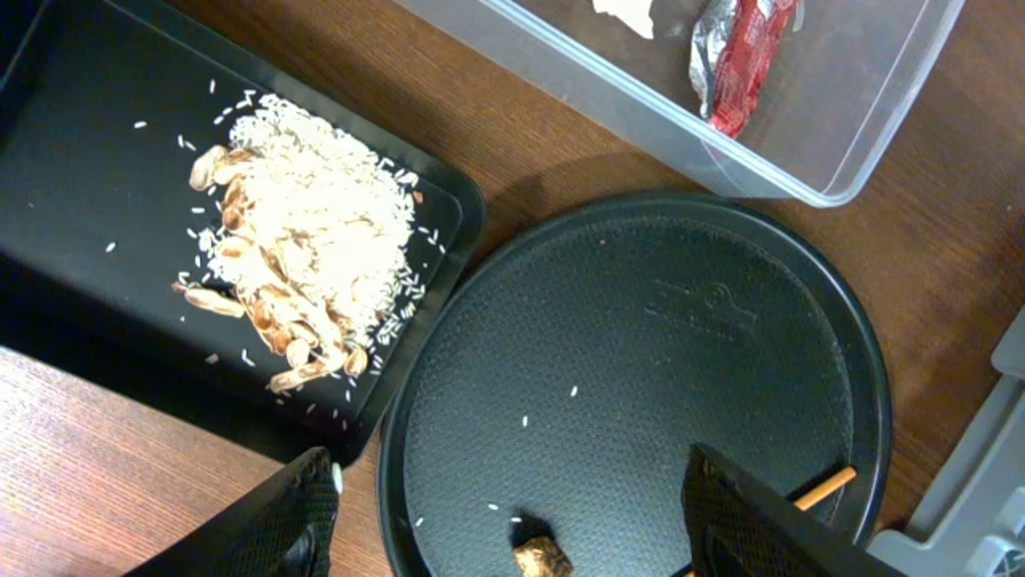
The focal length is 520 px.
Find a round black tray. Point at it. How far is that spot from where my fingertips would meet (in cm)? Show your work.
Where the fingertips would meet: pixel (508, 474), depth ≈ 9.5 cm
Round black tray: pixel (657, 327), depth ≈ 35.4 cm
Ahead = object depth - fingertip depth = 35.4 - 9.5 = 25.9 cm
Right of the fingertips ≈ 9.9 cm
Down from the fingertips ≈ -0.8 cm
Total distance = √(ahead² + right² + down²) = √(25.9² + 9.9² + (-0.8)²) = 27.7 cm
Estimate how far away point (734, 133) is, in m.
0.325
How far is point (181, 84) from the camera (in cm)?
29.0
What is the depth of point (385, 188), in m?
0.313
